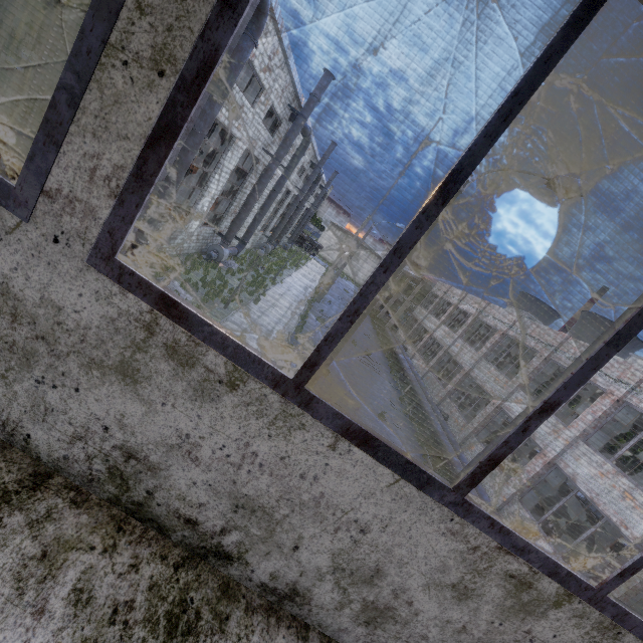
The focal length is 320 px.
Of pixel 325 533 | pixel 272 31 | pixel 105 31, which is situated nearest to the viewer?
pixel 105 31

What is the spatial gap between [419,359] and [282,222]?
19275 millimetres

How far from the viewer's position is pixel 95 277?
1.04 m

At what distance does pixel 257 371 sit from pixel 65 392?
27.8 inches

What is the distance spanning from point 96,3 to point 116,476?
150 cm

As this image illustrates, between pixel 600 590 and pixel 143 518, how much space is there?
179 centimetres

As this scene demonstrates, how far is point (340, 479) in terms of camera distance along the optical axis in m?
1.17

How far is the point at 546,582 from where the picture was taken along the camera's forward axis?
1.23m

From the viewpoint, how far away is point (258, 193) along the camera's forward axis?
2002 centimetres

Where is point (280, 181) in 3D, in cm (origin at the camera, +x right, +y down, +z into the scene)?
(-297, -1022, 2344)

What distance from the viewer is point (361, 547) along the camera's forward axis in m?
1.24

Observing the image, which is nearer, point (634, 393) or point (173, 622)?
point (173, 622)

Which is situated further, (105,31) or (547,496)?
(547,496)

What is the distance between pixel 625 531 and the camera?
9828 millimetres

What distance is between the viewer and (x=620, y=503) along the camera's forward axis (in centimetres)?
1035

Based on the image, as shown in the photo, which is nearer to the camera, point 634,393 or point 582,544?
point 634,393

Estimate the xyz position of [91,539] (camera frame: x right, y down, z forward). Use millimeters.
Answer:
(-813, 770, 1139)

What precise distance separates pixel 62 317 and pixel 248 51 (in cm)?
1242

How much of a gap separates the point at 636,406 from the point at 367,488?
51.5 ft

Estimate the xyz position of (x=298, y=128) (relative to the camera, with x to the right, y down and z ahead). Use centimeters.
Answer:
(-133, -1141, 1897)

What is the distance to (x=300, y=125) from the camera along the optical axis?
18922 millimetres

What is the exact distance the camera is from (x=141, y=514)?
127 cm

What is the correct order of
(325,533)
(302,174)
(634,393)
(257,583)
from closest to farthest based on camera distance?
(325,533) → (257,583) → (634,393) → (302,174)
